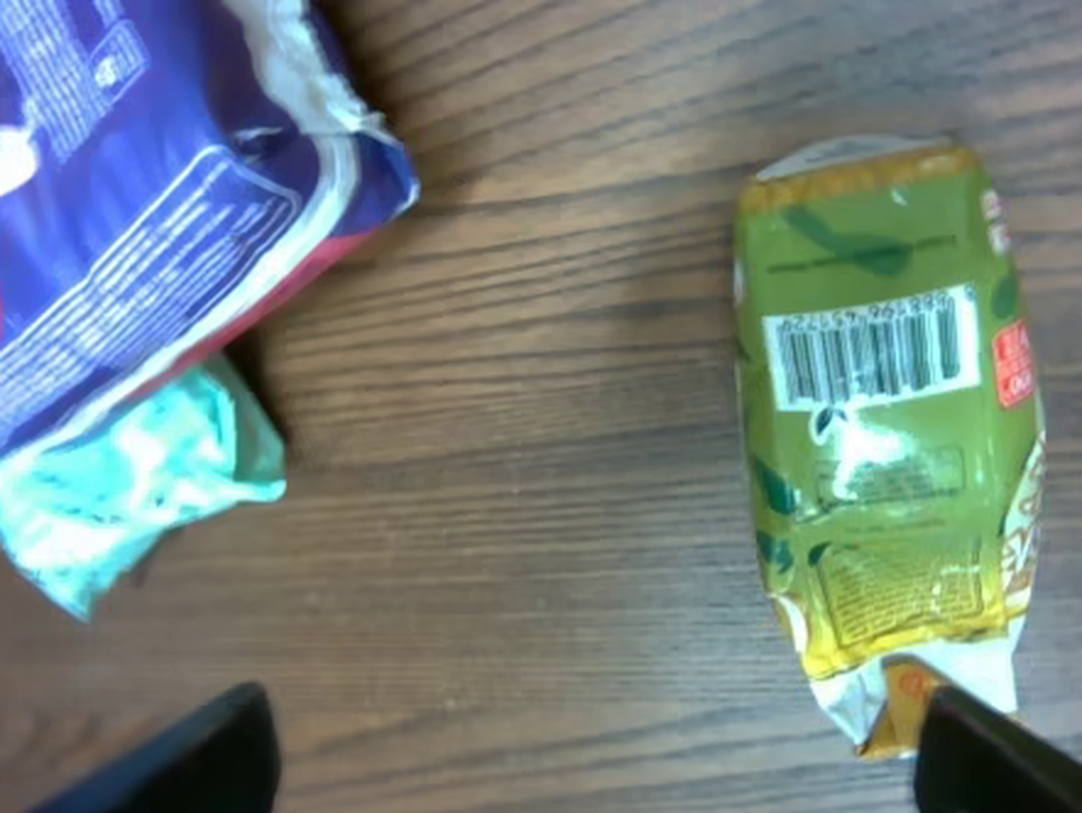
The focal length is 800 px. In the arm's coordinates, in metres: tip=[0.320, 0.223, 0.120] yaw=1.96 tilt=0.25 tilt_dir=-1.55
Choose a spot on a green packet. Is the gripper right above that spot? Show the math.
Green packet: pixel (79, 503)
Spot straight below the gripper: (708, 410)
Offset right in the image ≈ -0.184 m
Offset up in the image ≈ -0.034 m
Image right, in the arm's axes = (cos(yaw), sin(yaw)) = (cos(1.96), sin(1.96)) = (-0.379, 0.925)
Image up, in the arm's axes = (-sin(yaw), cos(yaw)) = (-0.925, -0.379)
Move = offset right × image right + offset up × image up = -0.184 × (-0.379, 0.925) + (-0.034) × (-0.925, -0.379) = (0.101, -0.157) m
New position = tip + move = (0.320, 0.223) + (0.101, -0.157) = (0.421, 0.066) m
Distance to move = √(0.101² + (-0.157)²) = 0.187 m
Lined up (within 0.02 m)? 0.187 ≥ 0.02, so no
